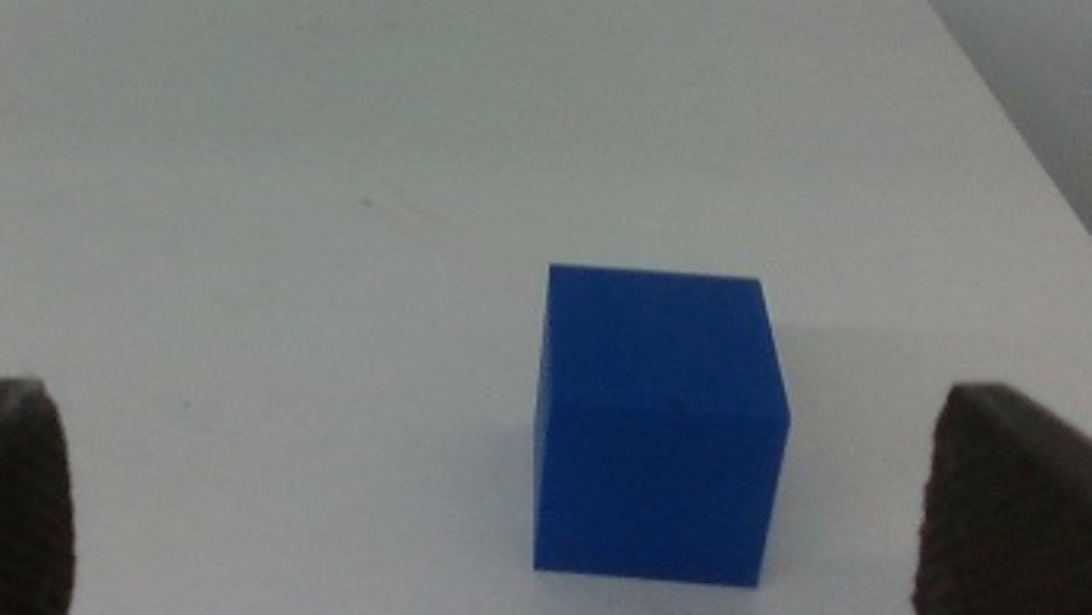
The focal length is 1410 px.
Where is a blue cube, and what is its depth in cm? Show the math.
Location: (657, 422)
Edges: (650, 577), (674, 274)
Apparent size = sqrt((674 - 650)^2 + (577 - 274)^2) = 304 px
Physical size: about 6.7 cm
Distance from the camera = focal length * physical size / apparent size = 1410 * 6.7 / 304 = 31.1 cm
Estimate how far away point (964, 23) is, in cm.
66.2
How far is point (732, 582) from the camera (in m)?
0.31
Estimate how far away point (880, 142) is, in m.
0.50
